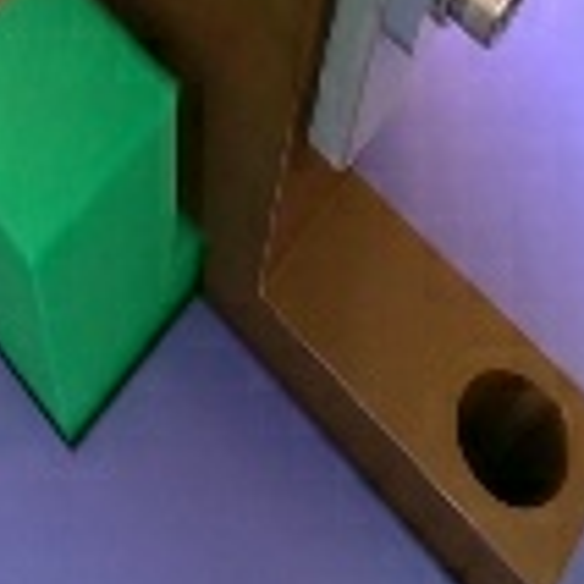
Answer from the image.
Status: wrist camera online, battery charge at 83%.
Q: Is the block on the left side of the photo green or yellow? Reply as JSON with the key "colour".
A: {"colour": "green"}
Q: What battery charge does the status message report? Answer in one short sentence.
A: The battery charge is 83%.
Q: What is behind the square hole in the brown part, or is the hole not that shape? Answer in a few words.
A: The hole is round, not square.
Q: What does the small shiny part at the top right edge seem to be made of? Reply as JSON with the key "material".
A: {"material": "metal"}
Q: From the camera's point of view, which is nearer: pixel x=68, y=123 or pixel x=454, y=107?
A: pixel x=68, y=123
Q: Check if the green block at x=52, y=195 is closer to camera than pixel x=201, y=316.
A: yes
